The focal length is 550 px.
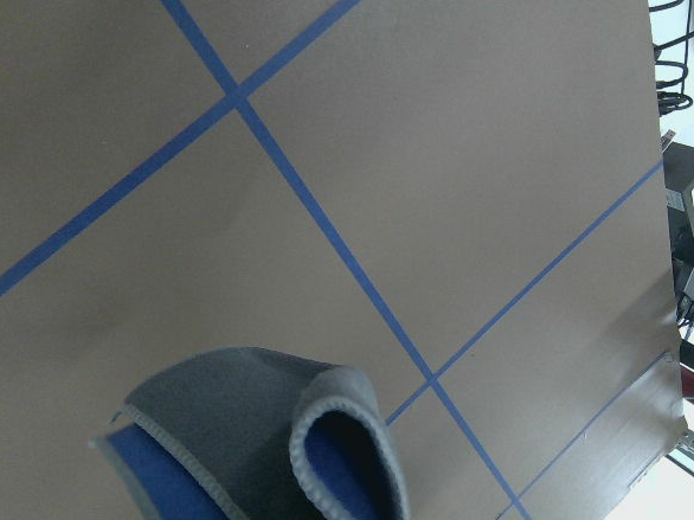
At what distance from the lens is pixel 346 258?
48.5cm

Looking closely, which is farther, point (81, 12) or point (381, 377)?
point (381, 377)

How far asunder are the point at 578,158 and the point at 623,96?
0.267ft

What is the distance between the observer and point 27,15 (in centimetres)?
29.6

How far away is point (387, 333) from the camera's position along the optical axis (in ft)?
1.822

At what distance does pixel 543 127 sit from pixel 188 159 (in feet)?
1.163

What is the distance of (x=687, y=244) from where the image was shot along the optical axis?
2.975 feet

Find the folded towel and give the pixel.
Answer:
(261, 455)

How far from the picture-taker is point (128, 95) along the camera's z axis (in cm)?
33.9

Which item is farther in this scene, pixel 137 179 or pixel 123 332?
pixel 123 332

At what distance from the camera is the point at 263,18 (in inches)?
14.28

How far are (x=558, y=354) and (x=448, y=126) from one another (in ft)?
1.380

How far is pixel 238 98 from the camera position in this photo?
37.6 centimetres

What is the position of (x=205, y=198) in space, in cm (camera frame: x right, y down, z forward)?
(-10.1, -4.4, 39.3)

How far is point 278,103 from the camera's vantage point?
0.393 m

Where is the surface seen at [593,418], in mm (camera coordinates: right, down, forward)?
(410, 264, 912)

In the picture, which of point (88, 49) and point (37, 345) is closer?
point (88, 49)

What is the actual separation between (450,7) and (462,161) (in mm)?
134
